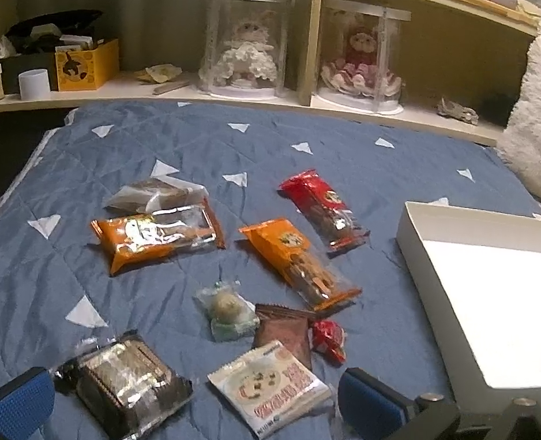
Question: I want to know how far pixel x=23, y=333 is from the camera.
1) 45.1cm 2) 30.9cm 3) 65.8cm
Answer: 2) 30.9cm

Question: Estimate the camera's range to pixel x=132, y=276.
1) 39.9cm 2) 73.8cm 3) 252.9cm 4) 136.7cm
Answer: 1) 39.9cm

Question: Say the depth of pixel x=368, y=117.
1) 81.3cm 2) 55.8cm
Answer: 1) 81.3cm

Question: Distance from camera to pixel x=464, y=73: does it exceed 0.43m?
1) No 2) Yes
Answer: 2) Yes

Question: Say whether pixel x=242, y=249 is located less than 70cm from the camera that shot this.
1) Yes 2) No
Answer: 1) Yes

